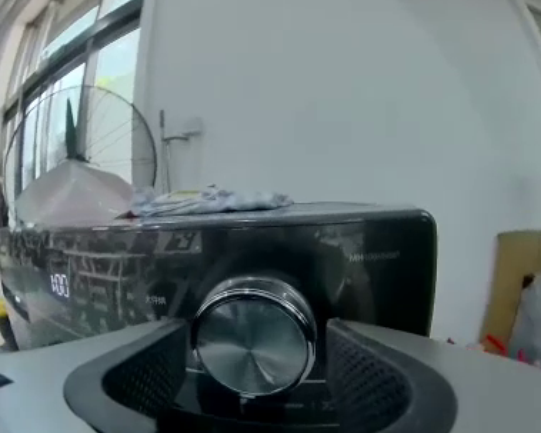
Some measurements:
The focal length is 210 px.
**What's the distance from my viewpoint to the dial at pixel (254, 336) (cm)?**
8.9

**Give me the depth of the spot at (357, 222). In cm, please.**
10.7

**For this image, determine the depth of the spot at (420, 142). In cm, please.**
75.4

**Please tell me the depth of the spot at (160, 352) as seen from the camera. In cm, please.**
6.8

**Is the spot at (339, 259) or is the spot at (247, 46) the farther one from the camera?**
spot at (247, 46)

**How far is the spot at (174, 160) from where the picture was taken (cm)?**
92.4

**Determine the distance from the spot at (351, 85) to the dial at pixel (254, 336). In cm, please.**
96.6

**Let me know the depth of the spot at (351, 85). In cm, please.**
77.8

